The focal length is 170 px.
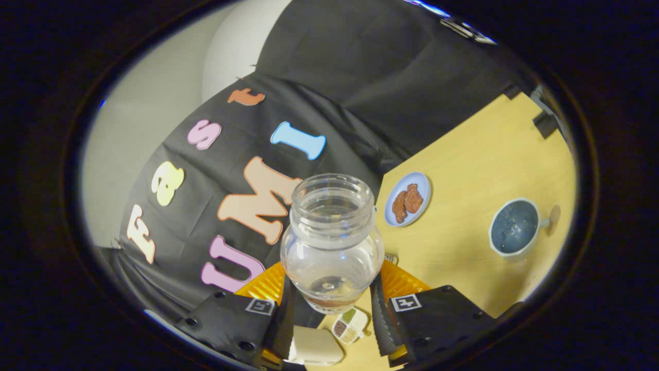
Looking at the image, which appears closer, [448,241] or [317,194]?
[317,194]

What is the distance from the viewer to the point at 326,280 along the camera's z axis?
0.281ft

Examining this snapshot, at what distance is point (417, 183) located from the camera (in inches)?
19.16

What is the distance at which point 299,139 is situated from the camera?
2.742 feet

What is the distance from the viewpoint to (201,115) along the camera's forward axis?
2.458ft

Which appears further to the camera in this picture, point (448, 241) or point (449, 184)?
point (449, 184)

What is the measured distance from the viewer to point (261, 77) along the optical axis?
0.94 m

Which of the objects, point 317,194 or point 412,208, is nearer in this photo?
point 317,194

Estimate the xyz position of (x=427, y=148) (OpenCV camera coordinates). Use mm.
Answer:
(364, -197, 569)

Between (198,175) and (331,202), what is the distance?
0.83m

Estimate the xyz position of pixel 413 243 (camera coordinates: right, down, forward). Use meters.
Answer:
(0.196, 0.145, 0.366)

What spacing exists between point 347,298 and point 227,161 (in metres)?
0.83

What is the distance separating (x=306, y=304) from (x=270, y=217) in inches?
17.90

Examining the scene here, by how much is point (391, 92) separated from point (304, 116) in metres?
0.53

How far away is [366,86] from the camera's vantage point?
0.78 meters

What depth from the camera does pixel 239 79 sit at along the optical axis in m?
0.97

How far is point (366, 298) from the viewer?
0.36 meters
